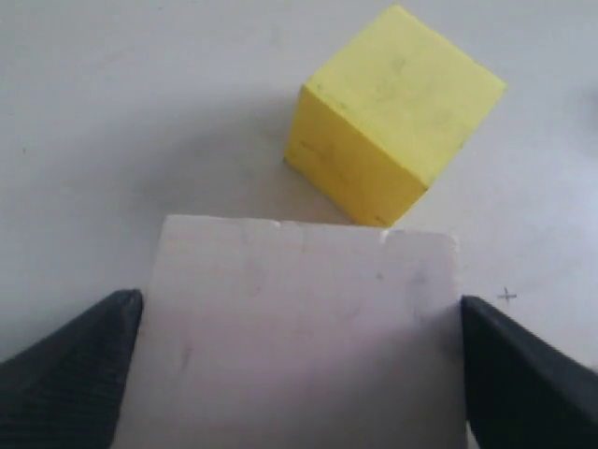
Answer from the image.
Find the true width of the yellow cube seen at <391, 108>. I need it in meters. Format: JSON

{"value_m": 0.057}

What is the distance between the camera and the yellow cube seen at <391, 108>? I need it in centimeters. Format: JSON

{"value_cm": 16.8}

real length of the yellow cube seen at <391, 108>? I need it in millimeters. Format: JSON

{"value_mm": 80}

